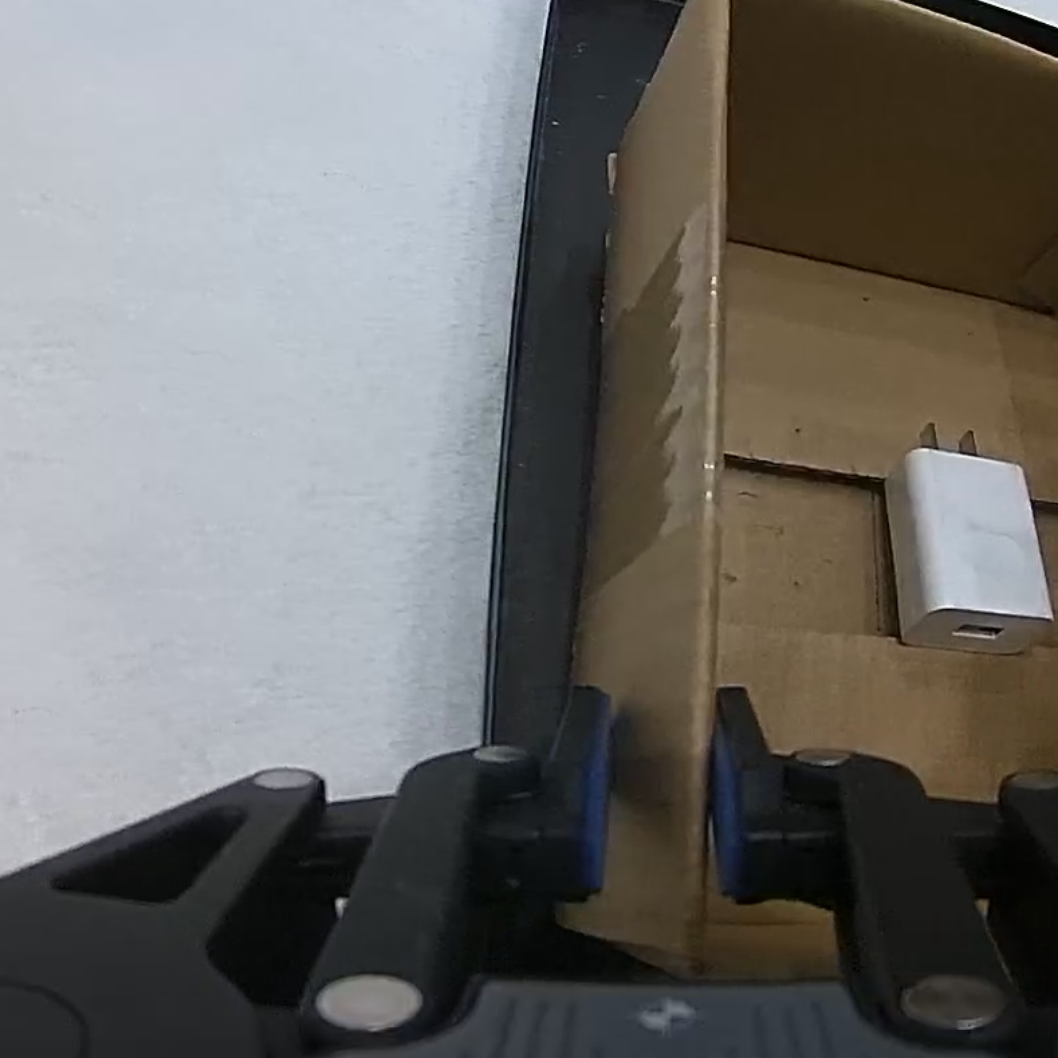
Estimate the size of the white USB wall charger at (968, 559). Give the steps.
True span ≈ 5.1 cm
Edge pixels: (957, 449), (979, 652)
Span in pixels = sqrt((979 - 957)^2 + (652 - 449)^2) = 204 px
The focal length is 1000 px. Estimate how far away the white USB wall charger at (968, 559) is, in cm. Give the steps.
Depth = focal length * true span / span in pixels = 1000 * 5.1 / 204 = 25.0 cm
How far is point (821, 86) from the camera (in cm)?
21.8
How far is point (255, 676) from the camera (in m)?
0.206
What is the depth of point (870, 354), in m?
0.272
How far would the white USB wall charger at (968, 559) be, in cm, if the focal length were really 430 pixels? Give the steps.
Depth = focal length * true span / span in pixels = 430 * 5.1 / 204 = 10.8 cm
